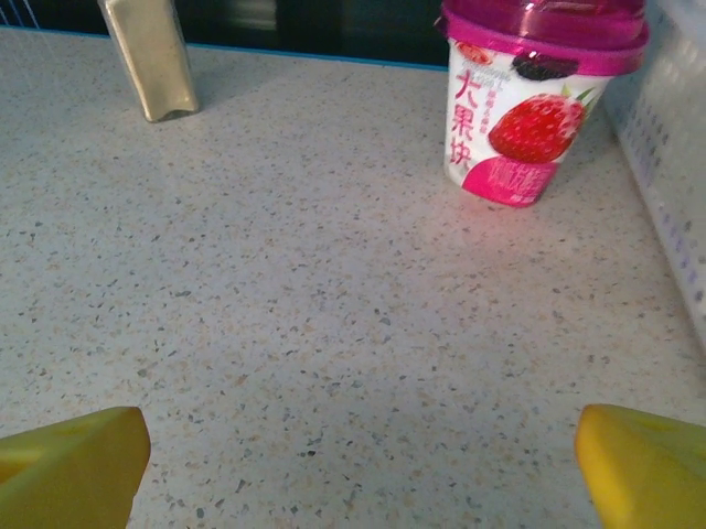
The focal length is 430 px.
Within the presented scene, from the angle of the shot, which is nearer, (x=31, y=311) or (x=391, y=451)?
(x=391, y=451)

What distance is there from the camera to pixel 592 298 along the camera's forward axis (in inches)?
8.54

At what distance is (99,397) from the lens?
178mm

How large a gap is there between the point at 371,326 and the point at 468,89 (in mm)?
131

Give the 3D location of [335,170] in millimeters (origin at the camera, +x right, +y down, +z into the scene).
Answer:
(-12, -65, 285)

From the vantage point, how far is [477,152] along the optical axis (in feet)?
0.80

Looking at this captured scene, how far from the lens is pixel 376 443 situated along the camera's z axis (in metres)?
0.17

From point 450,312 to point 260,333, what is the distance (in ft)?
0.30

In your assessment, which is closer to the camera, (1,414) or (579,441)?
(579,441)

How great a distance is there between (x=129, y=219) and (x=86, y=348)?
3.43 inches

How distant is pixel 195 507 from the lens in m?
0.15

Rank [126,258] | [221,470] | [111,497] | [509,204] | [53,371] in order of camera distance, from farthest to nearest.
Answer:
1. [509,204]
2. [126,258]
3. [53,371]
4. [221,470]
5. [111,497]

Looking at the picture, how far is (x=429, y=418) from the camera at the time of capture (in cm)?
17.4

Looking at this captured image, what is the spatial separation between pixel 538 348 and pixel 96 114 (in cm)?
34.9

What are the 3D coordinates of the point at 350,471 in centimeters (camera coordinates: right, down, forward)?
(-0.2, 7.6, 16.0)

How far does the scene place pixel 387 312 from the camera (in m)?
0.21

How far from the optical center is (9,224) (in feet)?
0.81
